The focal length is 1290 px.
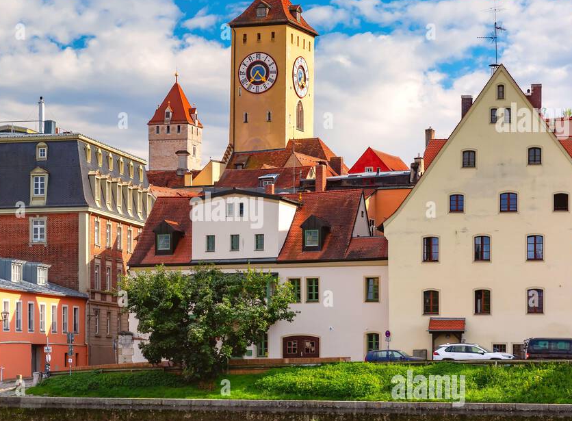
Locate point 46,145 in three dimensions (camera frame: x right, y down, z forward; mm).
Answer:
(-14758, -4020, 79403)

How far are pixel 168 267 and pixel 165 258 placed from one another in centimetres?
124

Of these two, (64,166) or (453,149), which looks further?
(64,166)

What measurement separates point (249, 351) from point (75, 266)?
15.3m

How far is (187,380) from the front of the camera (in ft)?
190

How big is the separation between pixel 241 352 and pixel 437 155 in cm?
1428

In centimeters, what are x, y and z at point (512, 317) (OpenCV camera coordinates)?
(1097, 522, 6324)

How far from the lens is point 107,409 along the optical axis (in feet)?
174

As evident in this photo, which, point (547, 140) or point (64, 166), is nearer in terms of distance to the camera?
point (547, 140)

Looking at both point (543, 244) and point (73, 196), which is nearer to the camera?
point (543, 244)

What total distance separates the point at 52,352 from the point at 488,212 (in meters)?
24.8

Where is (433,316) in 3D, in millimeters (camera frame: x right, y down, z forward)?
(7269, 5236, 64105)

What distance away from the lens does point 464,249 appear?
64288mm

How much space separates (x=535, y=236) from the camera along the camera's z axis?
63.5 metres

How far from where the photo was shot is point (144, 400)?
52955 mm

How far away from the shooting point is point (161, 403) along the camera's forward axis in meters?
52.6

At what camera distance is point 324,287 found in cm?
6652

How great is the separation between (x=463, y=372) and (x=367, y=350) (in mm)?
11641

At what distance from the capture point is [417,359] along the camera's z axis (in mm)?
57120

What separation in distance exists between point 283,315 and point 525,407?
16508mm

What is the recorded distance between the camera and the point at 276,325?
66.2 m
